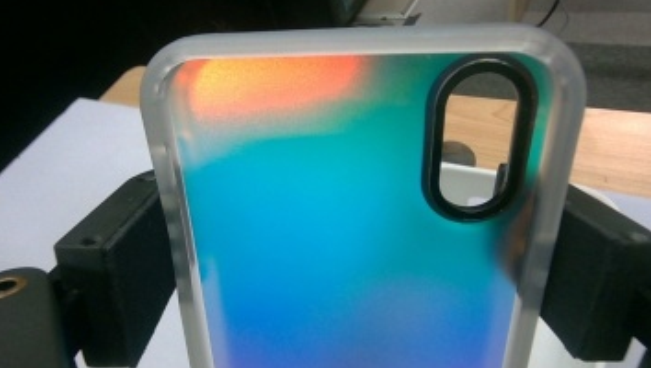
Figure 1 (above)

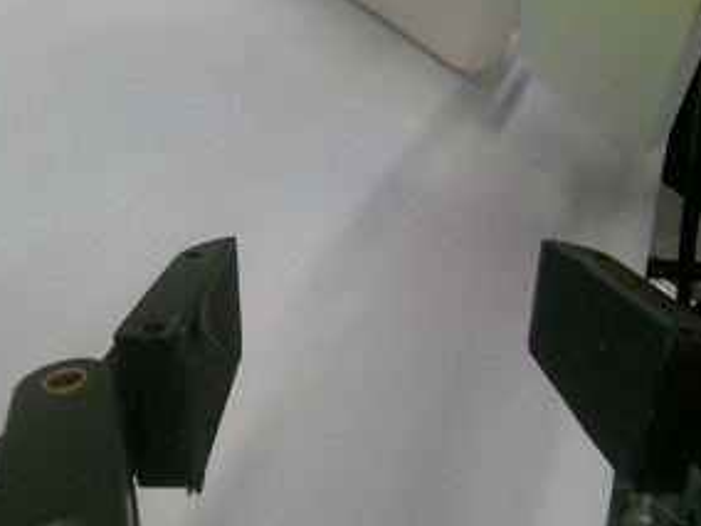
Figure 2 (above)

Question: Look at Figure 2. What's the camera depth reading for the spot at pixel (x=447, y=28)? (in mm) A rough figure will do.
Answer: 327

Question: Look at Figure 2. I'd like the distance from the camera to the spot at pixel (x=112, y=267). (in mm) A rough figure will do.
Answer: 200

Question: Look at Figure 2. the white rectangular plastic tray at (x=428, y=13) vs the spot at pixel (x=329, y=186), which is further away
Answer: white rectangular plastic tray at (x=428, y=13)

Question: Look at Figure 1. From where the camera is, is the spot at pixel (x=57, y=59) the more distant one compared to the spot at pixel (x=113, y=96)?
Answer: yes

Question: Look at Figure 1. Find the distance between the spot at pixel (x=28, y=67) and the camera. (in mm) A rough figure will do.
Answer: 1081

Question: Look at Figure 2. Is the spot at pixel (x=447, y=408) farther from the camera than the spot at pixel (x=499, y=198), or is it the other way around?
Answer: spot at pixel (x=499, y=198)

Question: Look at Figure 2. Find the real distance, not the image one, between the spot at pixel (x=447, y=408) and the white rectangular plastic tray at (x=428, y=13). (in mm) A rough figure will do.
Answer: 234

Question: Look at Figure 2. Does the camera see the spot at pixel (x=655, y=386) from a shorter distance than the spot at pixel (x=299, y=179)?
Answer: yes

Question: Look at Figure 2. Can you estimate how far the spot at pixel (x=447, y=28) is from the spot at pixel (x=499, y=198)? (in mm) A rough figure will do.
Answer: 110

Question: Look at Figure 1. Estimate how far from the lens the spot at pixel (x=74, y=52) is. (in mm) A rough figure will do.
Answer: 1190

